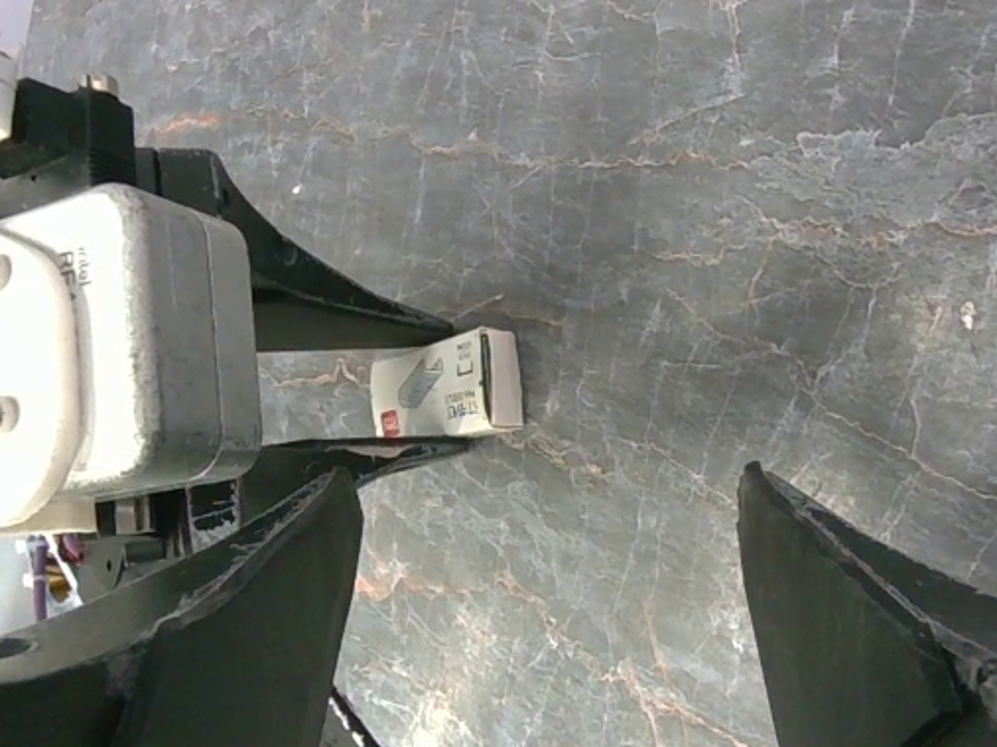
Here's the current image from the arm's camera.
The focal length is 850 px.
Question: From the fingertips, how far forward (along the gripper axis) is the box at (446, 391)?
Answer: about 8.7 cm

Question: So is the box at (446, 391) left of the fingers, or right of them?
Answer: left

